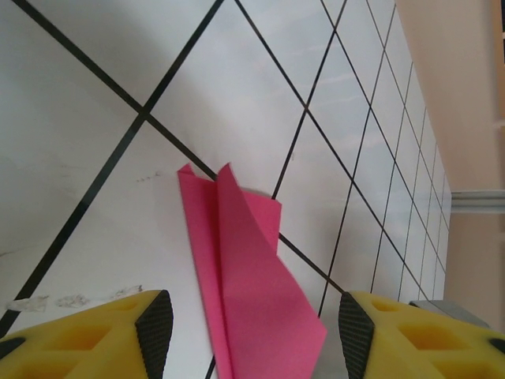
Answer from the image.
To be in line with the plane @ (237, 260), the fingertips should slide 0.4 inches to the left.
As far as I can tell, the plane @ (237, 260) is 6.4 inches from the camera.
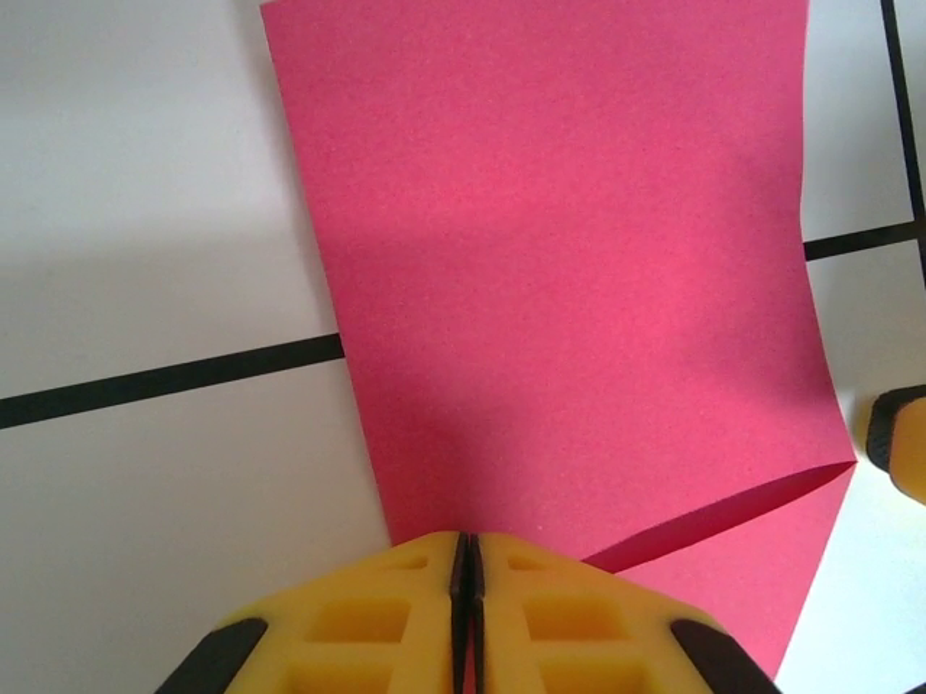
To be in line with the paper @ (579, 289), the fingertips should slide 0.8 inches to the right.
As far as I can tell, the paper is 4.0 inches from the camera.
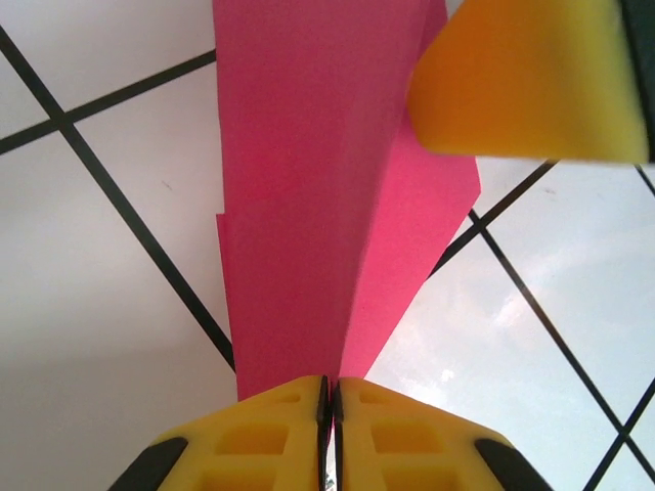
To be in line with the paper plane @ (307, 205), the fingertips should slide 0.3 inches to the left.
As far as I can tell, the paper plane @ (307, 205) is 5.1 inches from the camera.
